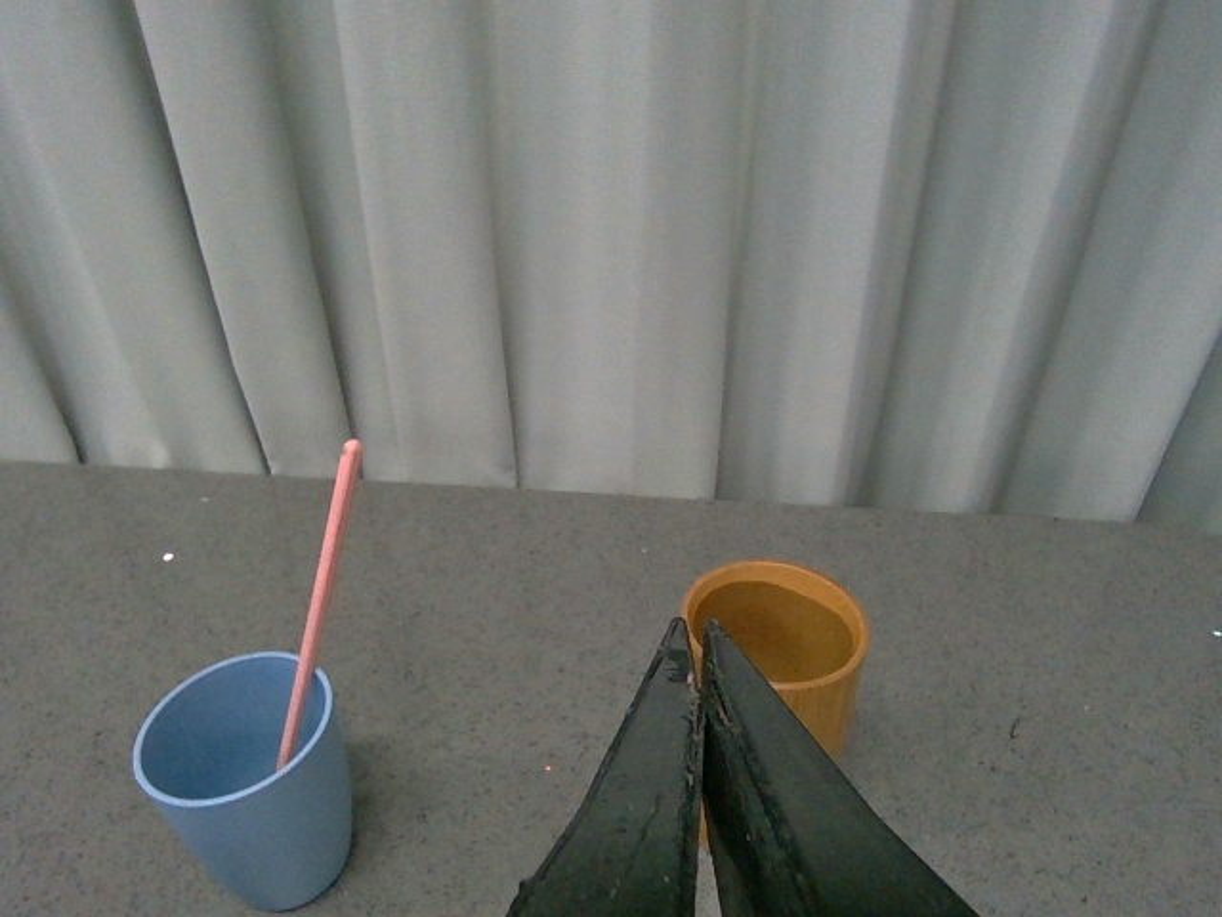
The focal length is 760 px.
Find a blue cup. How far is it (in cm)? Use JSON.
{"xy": [270, 830], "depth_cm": 30.8}
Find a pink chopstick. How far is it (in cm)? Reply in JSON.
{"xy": [350, 463], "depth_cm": 32.2}
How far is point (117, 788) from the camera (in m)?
0.410
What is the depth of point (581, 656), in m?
0.492
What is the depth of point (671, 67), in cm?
47.3
